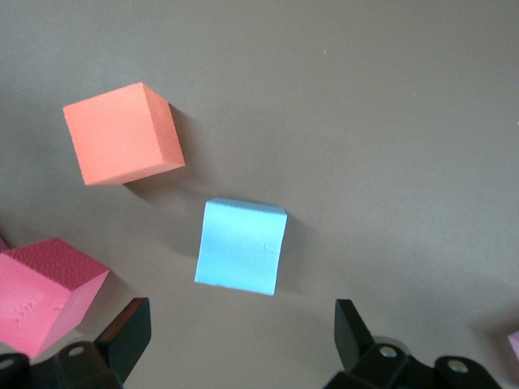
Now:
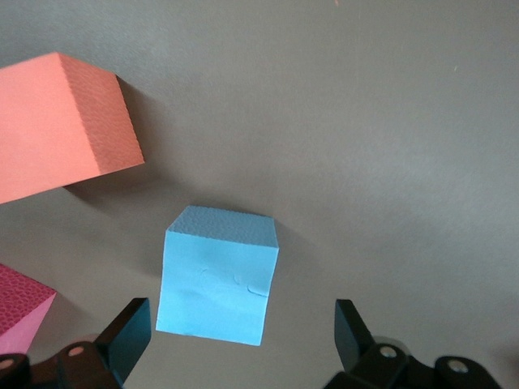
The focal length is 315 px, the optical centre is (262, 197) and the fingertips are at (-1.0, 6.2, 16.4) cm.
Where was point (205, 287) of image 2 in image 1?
[233, 246]
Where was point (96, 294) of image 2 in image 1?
[140, 272]
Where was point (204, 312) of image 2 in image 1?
[232, 266]
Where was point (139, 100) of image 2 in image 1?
[183, 120]
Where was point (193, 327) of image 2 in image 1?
[223, 278]
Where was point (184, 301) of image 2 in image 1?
[217, 257]
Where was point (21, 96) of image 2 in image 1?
[115, 110]
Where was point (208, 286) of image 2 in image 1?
[235, 245]
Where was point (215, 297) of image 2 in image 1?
[240, 254]
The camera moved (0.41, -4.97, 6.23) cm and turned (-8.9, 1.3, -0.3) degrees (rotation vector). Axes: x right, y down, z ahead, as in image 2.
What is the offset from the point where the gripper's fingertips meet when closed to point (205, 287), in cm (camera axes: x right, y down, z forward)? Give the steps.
Match in image 1: (233, 246)
Lens distortion: small
Corrected for the turn = (233, 246) rotated by (8.9, -1.3, 0.3) degrees = (226, 197)
Shift in y = 197 - 287 = -90 px
Pixels from centre = 197 - 197 = 0 px
Depth = (focal length * move down - pixels from centre * move ahead) / shift = (315 * (-4.97) - 0 * 6.23) / (-90) = (-1565.55 - 0) / (-90) = -1565.55 / (-90) = 17.4 cm
Right of the camera = (x - centre x) * depth / focal length = (205 - 262) * 17.4 / 315 = -3.1 cm
Down from the camera = (y - centre y) * depth / focal length = (287 - 197) * 17.4 / 315 = 5.0 cm
Offset = (right, down, depth) - fingertips = (-3.1, 5.0, 17.4) - (-1.0, 6.2, 16.4) = (-2.1, -1.2, 1.0) cm
Between the fingers? maybe
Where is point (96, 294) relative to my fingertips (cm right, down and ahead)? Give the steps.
Match in image 1: (140, 272)
Lens distortion: small
Corrected for the turn = (140, 272) rotated by (8.9, -1.3, 0.3) degrees = (135, 222)
Shift in y = 222 - 294 = -72 px
Pixels from centre = 222 - 197 = 25 px
Depth = (focal length * move down - pixels from centre * move ahead) / shift = (315 * (-4.97) - 25 * 6.23) / (-72) = (-1565.55 - 155.75) / (-72) = -1721.3 / (-72) = 23.9 cm
Right of the camera ≈ -12.7 cm
Down from the camera ≈ 7.4 cm
Offset = (right, down, depth) - fingertips = (-12.7, 7.4, 23.9) - (-1.0, 6.2, 16.4) = (-11.7, 1.2, 7.5) cm
Between the fingers? no
